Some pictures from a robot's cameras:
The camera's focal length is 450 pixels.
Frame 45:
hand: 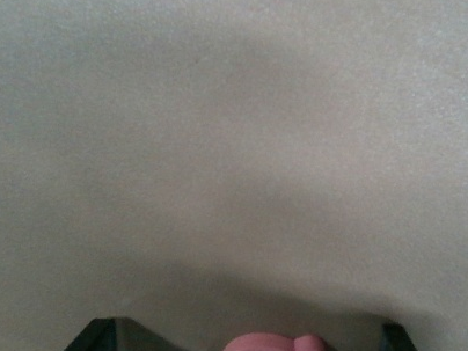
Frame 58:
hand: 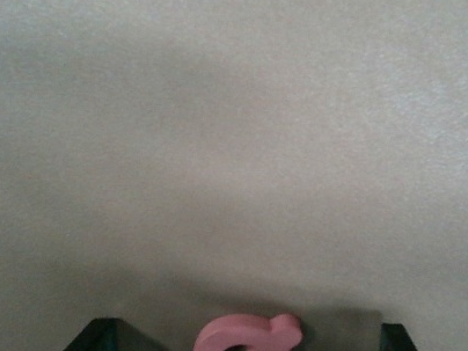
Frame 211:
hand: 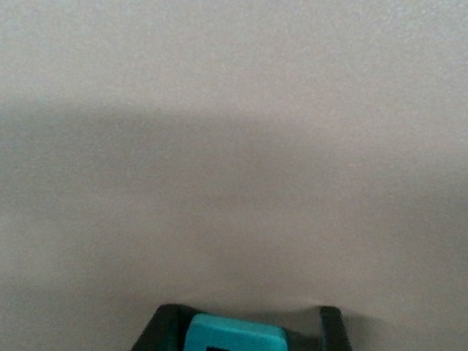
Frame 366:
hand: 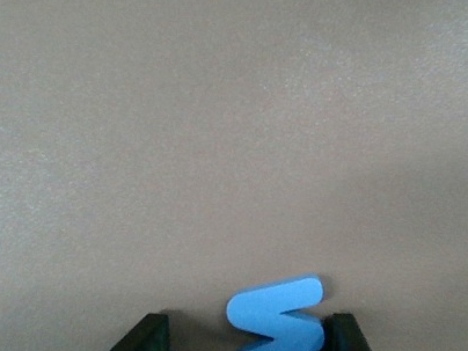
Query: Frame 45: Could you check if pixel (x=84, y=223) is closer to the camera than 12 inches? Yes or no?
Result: Yes
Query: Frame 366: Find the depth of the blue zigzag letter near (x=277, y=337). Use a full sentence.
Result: Seen from the camera, the blue zigzag letter near (x=277, y=337) lies at a depth of 5.7 inches.
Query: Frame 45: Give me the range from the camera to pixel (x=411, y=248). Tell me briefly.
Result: Measured from the camera, pixel (x=411, y=248) is 5.2 inches away.
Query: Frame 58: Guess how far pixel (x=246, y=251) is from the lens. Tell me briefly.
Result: The camera sees pixel (x=246, y=251) at a depth of 5.6 inches.
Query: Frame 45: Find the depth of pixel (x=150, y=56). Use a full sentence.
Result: From where the picture was taken, pixel (x=150, y=56) is about 5.2 inches away.
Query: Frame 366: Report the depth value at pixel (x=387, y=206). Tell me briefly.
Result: The z-distance from the camera to pixel (x=387, y=206) is 5.9 inches.
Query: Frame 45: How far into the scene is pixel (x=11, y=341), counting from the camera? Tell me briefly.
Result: Looking through the camera, pixel (x=11, y=341) is about 6.2 inches away.
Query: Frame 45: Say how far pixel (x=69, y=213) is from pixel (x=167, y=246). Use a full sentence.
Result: The vector from pixel (x=69, y=213) to pixel (x=167, y=246) has a length of 1.3 inches.
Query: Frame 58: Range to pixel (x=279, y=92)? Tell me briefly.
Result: The camera is separated from pixel (x=279, y=92) by 5.2 inches.
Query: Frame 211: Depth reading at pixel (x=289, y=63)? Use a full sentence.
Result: The estimated depth of pixel (x=289, y=63) from the camera is 5.1 inches.
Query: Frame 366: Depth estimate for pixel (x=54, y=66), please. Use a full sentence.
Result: The estimated depth of pixel (x=54, y=66) from the camera is 6.4 inches.
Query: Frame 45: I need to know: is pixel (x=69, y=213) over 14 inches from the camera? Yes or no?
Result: No
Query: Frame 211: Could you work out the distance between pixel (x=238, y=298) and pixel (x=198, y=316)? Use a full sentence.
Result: The direct distance between pixel (x=238, y=298) and pixel (x=198, y=316) works out to 0.6 inches.
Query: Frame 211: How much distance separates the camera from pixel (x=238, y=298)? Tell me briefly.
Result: The distance between the lens and pixel (x=238, y=298) is 5.9 inches.
